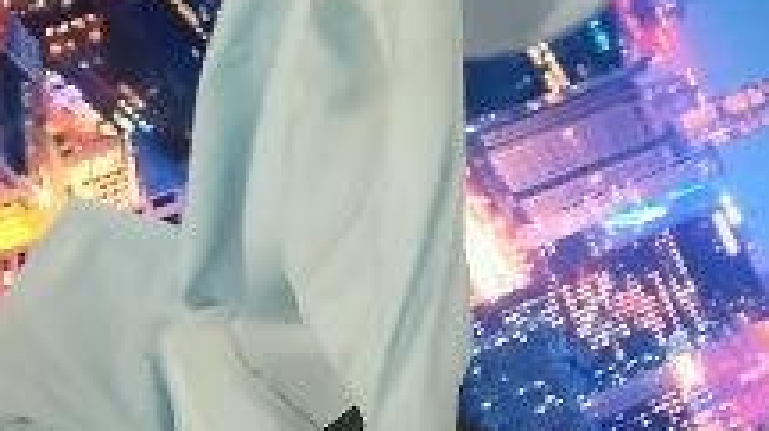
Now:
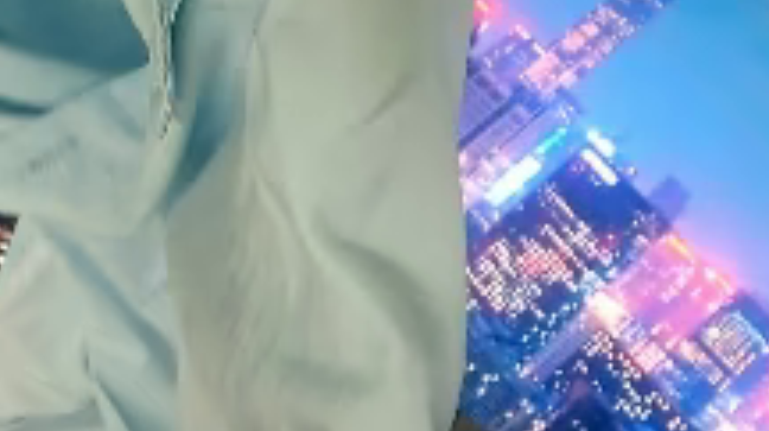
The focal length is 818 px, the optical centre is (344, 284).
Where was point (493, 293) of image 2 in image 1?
[582, 319]
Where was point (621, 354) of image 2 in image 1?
[685, 421]
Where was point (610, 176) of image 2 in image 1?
[732, 245]
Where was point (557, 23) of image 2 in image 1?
[728, 78]
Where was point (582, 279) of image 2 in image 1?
[672, 335]
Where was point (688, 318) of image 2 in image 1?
[758, 407]
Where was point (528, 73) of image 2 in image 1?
[683, 118]
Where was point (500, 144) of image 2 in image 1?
[635, 177]
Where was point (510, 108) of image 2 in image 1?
[657, 146]
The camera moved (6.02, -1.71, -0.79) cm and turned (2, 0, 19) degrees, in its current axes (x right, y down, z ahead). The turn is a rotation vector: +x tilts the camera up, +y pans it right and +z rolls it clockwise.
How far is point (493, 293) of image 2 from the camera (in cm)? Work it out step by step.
In image 1: (582, 319)
Lens distortion: small
Corrected for the turn = (582, 319) rotated by (-2, 0, -19) degrees = (585, 268)
Shift in x = 585 - 493 = 92 px
Pixels from centre = 585 - 344 = 241 px
Depth = (focal length × move right - pixels from centre × move ahead) / shift = (818 × 6.02 - 241 × (-0.79)) / 92 = (4924.36 - (-190.39)) / 92 = 5114.75 / 92 = 55.6 cm
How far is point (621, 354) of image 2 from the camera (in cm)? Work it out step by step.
In image 1: (685, 421)
Lens distortion: small
Corrected for the turn = (685, 421) rotated by (-2, 0, -19) degrees = (717, 331)
Shift in x = 717 - 621 = 96 px
Pixels from centre = 717 - 344 = 373 px
Depth = (focal length × move right - pixels from centre × move ahead) / shift = (818 × 6.02 - 373 × (-0.79)) / 96 = (4924.36 - (-294.67)) / 96 = 5219.03 / 96 = 54.4 cm
